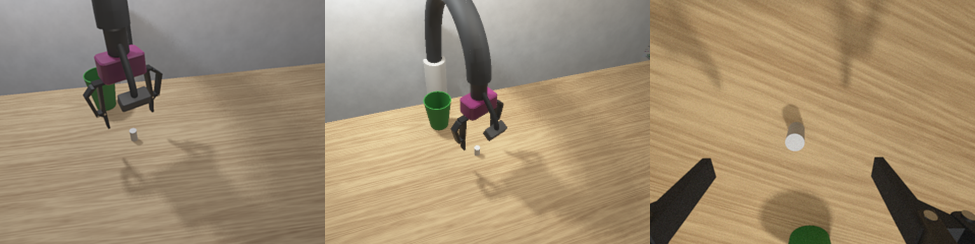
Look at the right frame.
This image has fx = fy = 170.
Tell me the distance from the camera to point (825, 154).
Options: 4 in | 8 in
8 in
Roughly how far is point (752, 225) from the cap at (795, 136) in the actual scene?
Options: 3 in | 15 in | 1 in | 7 in
7 in
Estimate depth: point (736, 40).
Options: 4 in | 9 in | 13 in | 6 in
6 in
Depth to the cap at (795, 136), please.
Options: 6 in | 11 in
6 in
Which one's further back, point (752, 225) or point (938, 99)?
Options: point (752, 225) | point (938, 99)
point (752, 225)
How far from the camera would you say point (752, 54) is?
Options: 3 in | 12 in | 6 in
6 in
